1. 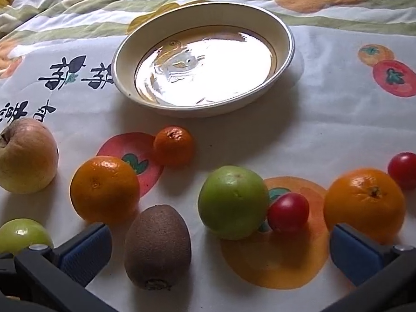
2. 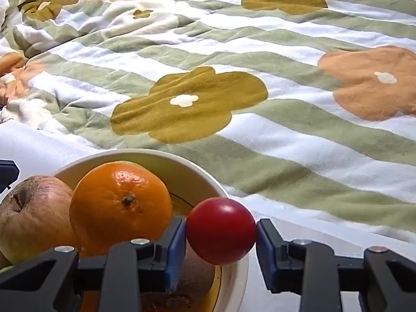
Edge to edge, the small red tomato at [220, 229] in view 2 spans 3.1 cm.
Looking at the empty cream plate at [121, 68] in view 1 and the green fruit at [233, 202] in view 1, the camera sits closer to the green fruit.
